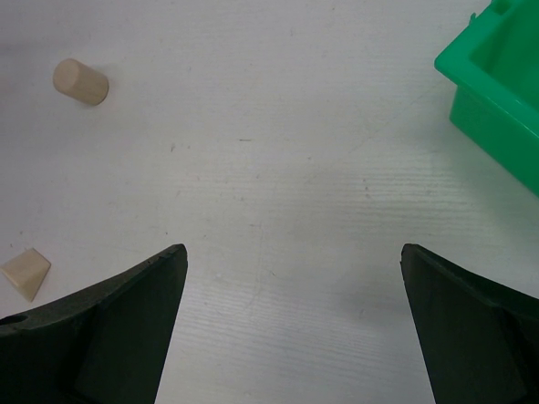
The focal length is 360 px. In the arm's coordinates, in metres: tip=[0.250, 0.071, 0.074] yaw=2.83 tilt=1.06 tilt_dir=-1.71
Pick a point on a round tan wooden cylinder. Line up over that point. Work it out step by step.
Round tan wooden cylinder: pixel (76, 80)
Going straight down, the gripper lands at: (337, 249)
Offset right in the image: about -0.200 m
Offset up in the image: about 0.132 m
Image right, in the arm's axes = (cos(yaw), sin(yaw)) = (cos(2.83), sin(2.83)) = (-0.952, 0.307)
Image up, in the arm's axes = (-sin(yaw), cos(yaw)) = (-0.307, -0.952)
Move = offset right * image right + offset up * image up = -0.200 * (-0.952, 0.307) + 0.132 * (-0.307, -0.952) = (0.150, -0.187) m
Goal = tip + move = (0.250, 0.071) + (0.150, -0.187) = (0.400, -0.116) m
Length of the move = sqrt(0.150^2 + (-0.187)^2) = 0.240 m
Lined up before the move (within 0.02 m)? 0.240 >= 0.02, so no
